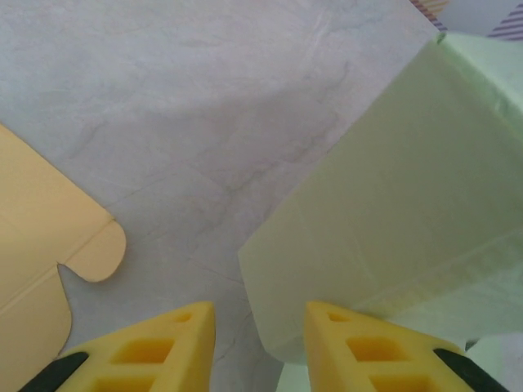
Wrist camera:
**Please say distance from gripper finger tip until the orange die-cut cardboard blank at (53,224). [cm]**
It measures 16.2 cm.

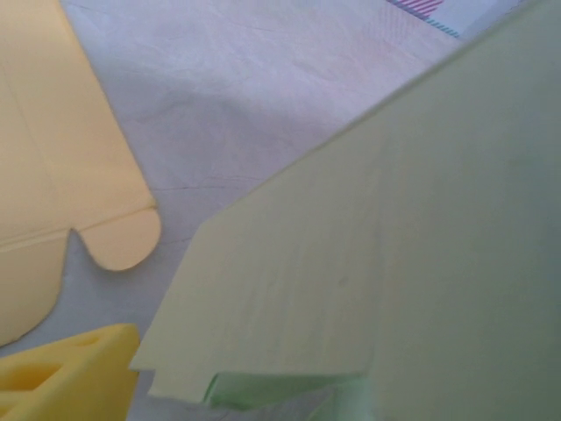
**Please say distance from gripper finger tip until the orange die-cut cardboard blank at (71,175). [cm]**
It measures 13.8 cm.

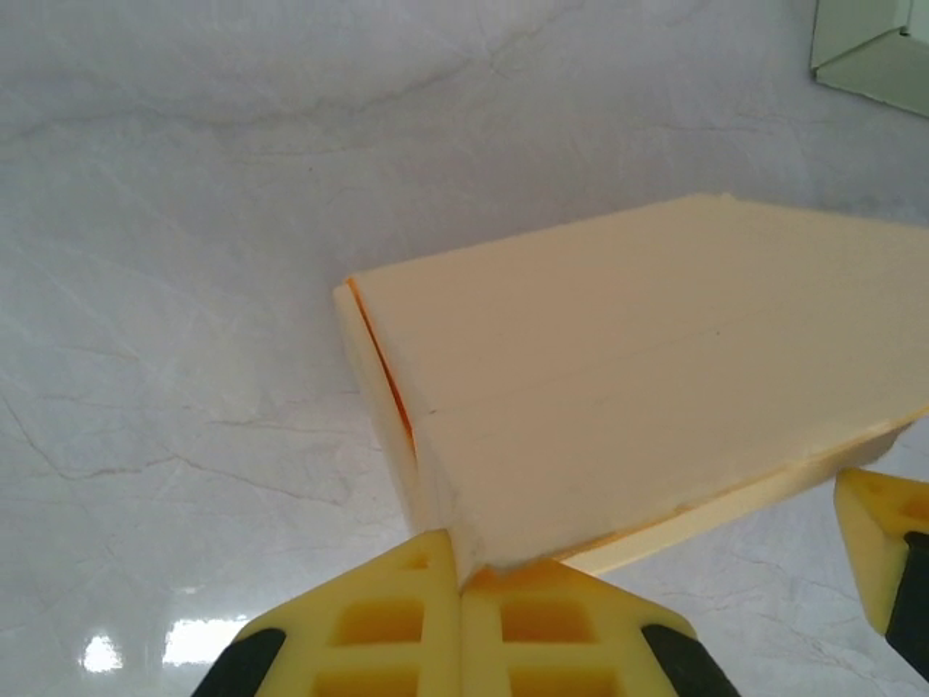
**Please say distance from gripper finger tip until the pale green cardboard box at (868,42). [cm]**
It measures 28.1 cm.

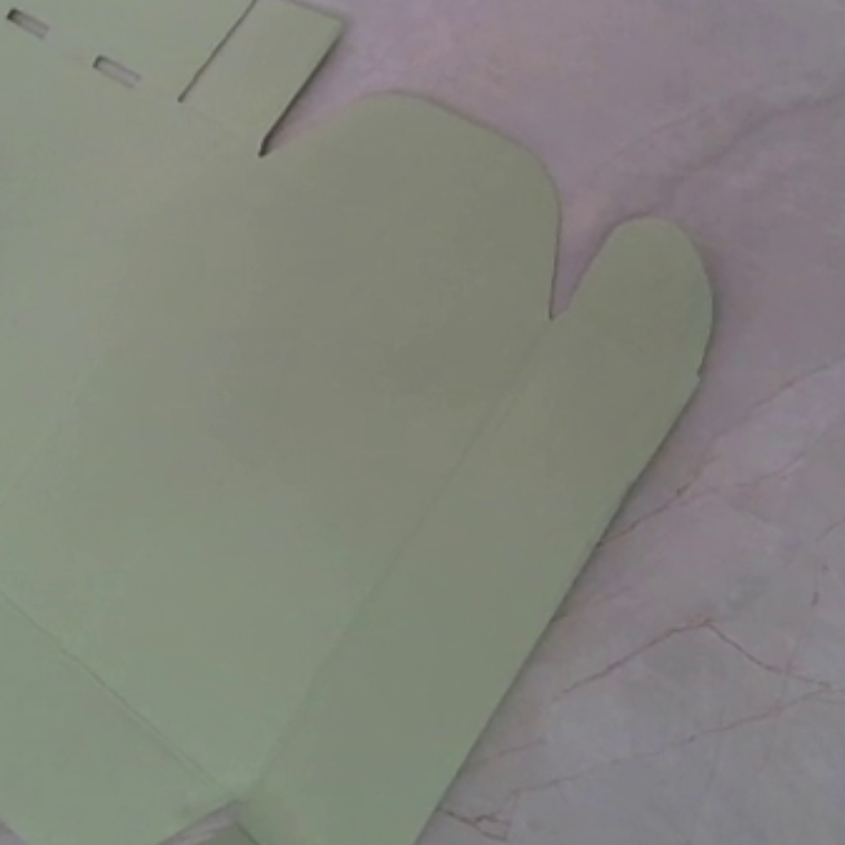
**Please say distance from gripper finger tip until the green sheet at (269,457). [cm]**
It measures 17.0 cm.

